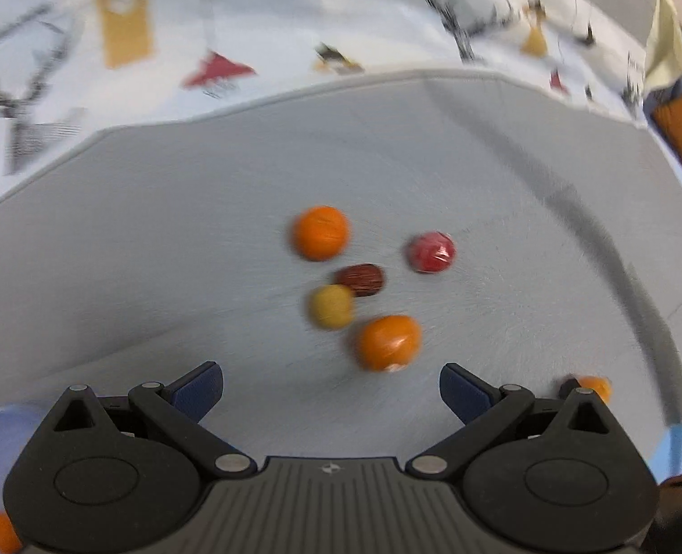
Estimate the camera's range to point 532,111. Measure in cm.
36.9 centimeters

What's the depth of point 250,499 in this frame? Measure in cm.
4.8 centimeters

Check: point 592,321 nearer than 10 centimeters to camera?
no

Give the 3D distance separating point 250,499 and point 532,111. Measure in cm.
50.6 centimeters

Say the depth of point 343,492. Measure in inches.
2.1 inches

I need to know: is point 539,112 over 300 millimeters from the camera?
yes

